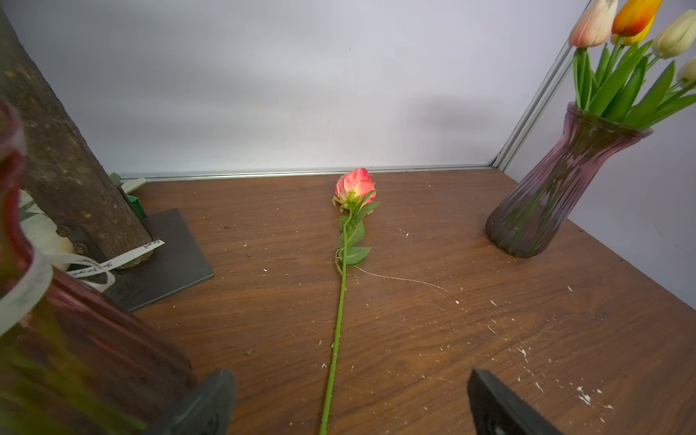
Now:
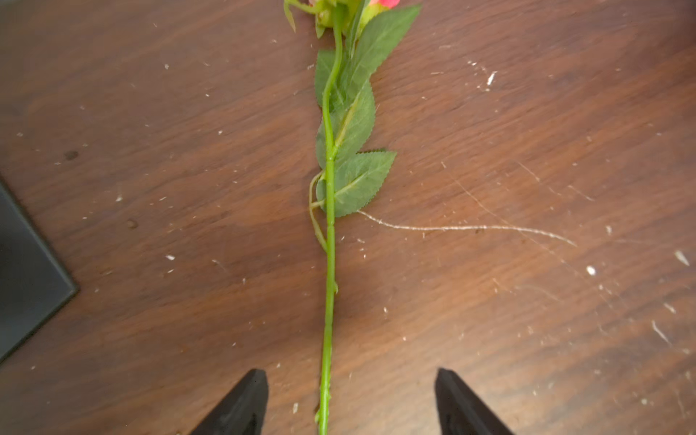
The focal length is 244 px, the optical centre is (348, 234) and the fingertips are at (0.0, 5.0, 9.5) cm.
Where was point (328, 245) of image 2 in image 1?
[343, 273]
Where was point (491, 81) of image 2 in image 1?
[407, 235]
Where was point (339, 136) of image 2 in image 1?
[349, 237]
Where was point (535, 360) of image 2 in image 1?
[439, 335]
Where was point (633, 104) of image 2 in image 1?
[461, 250]
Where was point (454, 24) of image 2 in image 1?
[391, 217]
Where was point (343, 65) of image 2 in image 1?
[351, 218]
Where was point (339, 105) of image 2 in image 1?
[349, 229]
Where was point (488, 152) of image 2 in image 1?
[408, 255]
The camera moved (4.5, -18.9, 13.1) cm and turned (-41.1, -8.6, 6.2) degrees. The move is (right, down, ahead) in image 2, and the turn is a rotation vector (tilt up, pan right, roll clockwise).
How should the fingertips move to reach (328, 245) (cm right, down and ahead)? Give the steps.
In image 1: (343, 273)
Lens distortion: small
Without the rotation = (343, 273) rotated by (41.1, 8.6, -6.2) degrees = (378, 79)
Shift in y = 79 − 245 = -166 px
Pixels from centre = 79 − 234 = -155 px
Depth = (focal length × move down − pixels from centre × move ahead) / shift = (244 × (-18.9) − (-155) × 13.1) / (-166) = (-4611.6 − (-2030.5)) / (-166) = -2581.1 / (-166) = 15.5 cm
Right of the camera = (x − centre x) × depth / focal length = (328 − 348) × 15.5 / 244 = -1.3 cm
Down from the camera = (y − centre y) × depth / focal length = (245 − 234) × 15.5 / 244 = 0.7 cm
From the fingertips = (right, down, depth) − fingertips = (-1.3, 0.7, 15.5) − (0.0, 5.0, 9.5) = (-1.3, -4.3, 6.0) cm
Between the fingers? no
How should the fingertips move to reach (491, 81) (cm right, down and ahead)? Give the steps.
In image 1: (407, 235)
Lens distortion: small, but non-square pixels can throw off triangulation
Depth ≈ 17.2 cm
Right of the camera ≈ 10.1 cm
Down from the camera ≈ -10.2 cm
From the fingertips = (right, down, depth) − fingertips = (10.1, -10.2, 17.2) − (0.0, 5.0, 9.5) = (10.1, -15.2, 7.7) cm
Between the fingers? no
